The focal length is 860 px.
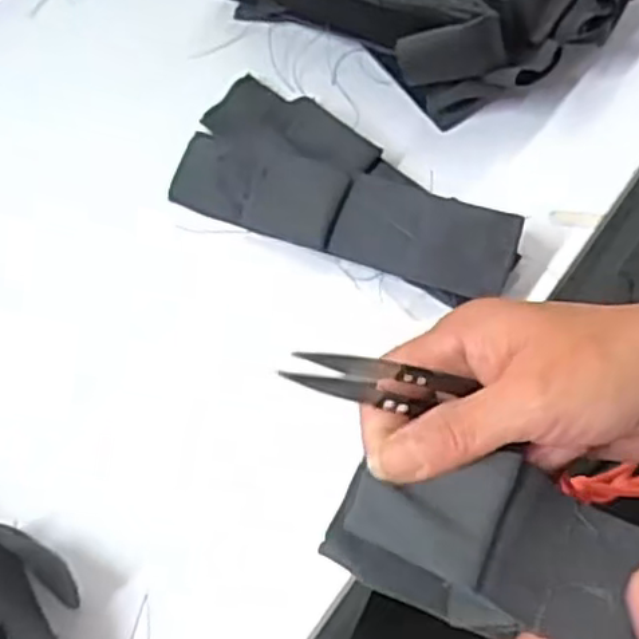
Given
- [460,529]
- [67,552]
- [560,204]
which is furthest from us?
[560,204]

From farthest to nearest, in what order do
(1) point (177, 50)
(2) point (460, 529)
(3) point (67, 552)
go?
(1) point (177, 50), (3) point (67, 552), (2) point (460, 529)

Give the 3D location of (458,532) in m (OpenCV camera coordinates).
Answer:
(0.042, 0.063, 0.247)

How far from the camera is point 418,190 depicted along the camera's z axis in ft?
1.480

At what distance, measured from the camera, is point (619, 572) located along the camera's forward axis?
254 millimetres

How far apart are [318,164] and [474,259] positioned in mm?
104

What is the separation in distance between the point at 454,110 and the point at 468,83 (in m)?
0.020

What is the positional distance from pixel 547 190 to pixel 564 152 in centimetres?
3.0

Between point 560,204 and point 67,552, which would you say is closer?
point 67,552

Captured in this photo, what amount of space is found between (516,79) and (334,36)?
12.9 cm

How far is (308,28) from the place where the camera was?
54.6cm

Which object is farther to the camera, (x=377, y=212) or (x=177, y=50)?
(x=177, y=50)

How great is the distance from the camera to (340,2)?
482mm

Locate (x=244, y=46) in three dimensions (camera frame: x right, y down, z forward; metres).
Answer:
(-0.045, -0.172, 0.553)

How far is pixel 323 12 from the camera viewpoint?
20.03 inches

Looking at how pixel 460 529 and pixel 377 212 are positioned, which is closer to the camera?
pixel 460 529

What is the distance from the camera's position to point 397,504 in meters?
0.253

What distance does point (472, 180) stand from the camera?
1.550 feet

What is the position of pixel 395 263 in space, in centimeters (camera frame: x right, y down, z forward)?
(4.1, -2.9, 44.6)

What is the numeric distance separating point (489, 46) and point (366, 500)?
28.7cm

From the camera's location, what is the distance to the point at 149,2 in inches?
23.34

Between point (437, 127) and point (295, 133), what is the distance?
0.082m

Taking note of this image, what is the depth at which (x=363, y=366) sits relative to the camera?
0.253 metres
